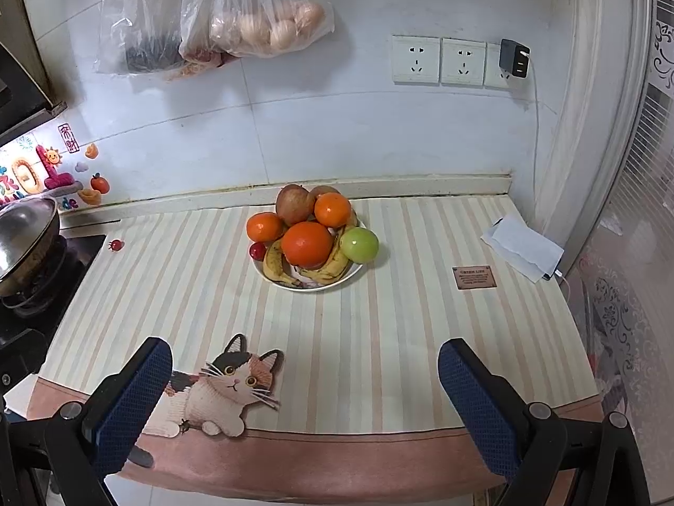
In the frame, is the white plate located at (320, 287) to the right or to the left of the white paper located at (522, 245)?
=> Left
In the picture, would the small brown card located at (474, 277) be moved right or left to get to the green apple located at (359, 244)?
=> Left
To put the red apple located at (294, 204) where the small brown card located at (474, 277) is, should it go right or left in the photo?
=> Right
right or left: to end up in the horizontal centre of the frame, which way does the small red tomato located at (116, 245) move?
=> Right
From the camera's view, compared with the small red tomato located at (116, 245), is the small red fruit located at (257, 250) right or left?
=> Right
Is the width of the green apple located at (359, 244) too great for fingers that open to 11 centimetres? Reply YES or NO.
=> NO
